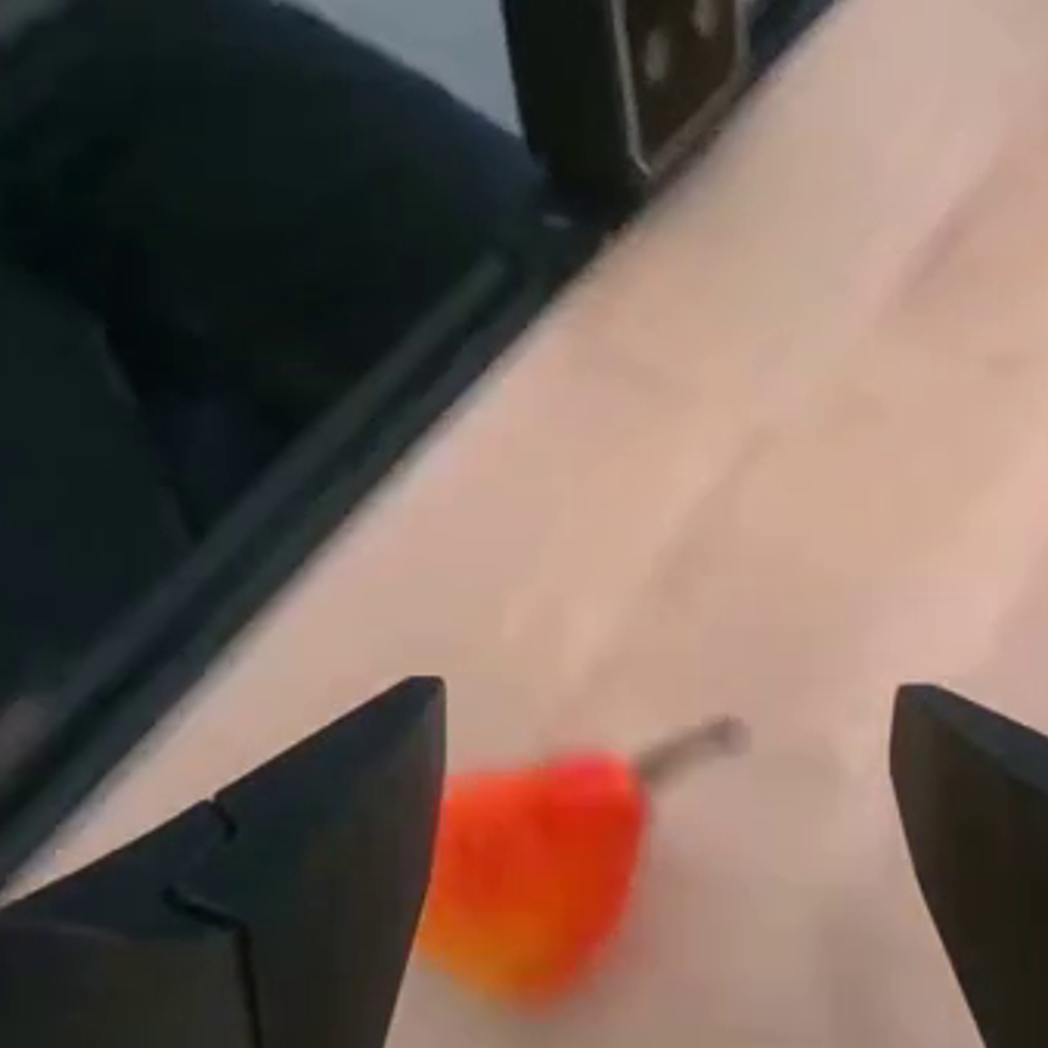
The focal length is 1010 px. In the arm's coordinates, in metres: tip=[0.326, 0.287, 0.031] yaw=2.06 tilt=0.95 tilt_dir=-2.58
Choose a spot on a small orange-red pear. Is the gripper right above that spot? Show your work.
Small orange-red pear: at (544, 823)
Going straight down, the gripper lands at: (698, 846)
Error right in the picture ≈ -0.021 m
Error up in the picture ≈ 0.000 m
Picture right, in the arm's axes = (cos(yaw), sin(yaw)) = (cos(2.06), sin(2.06)) = (-0.470, 0.883)
Picture up, in the arm's axes = (-sin(yaw), cos(yaw)) = (-0.883, -0.470)
Move = error right × picture right + error up × picture up = -0.021 × (-0.470, 0.883) + 0.000 × (-0.883, -0.470) = (0.010, -0.019) m
New position = tip + move = (0.326, 0.287) + (0.010, -0.019) = (0.336, 0.268) m
Length of the move = √(0.010² + (-0.019)²) = 0.021 m
Lined up (within 0.02 m)? 0.021 ≥ 0.02, so no
